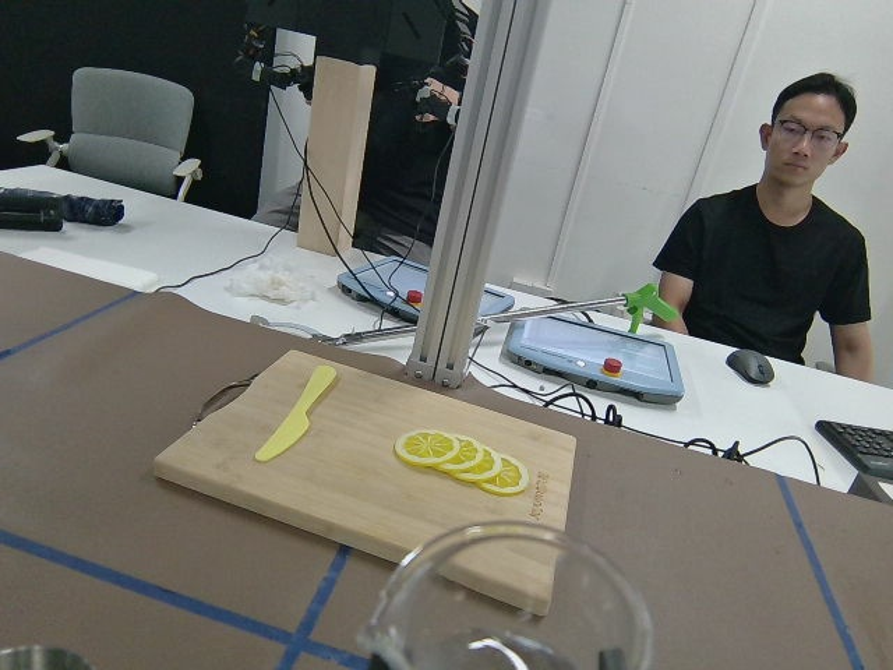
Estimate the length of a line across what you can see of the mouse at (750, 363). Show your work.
Physical size ≈ 9.1 cm
Edges: (735, 350), (770, 381)
Size in pixels = sqrt((770 - 735)^2 + (381 - 350)^2) = 47 px
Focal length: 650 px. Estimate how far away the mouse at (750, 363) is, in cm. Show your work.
Depth = focal length * physical size / size in pixels = 650 * 9.1 / 47 = 125.9 cm
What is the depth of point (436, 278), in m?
0.694
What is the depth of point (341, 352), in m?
0.761
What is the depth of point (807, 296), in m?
1.638
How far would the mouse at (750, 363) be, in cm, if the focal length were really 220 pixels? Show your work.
Depth = focal length * physical size / size in pixels = 220 * 9.1 / 47 = 42.6 cm
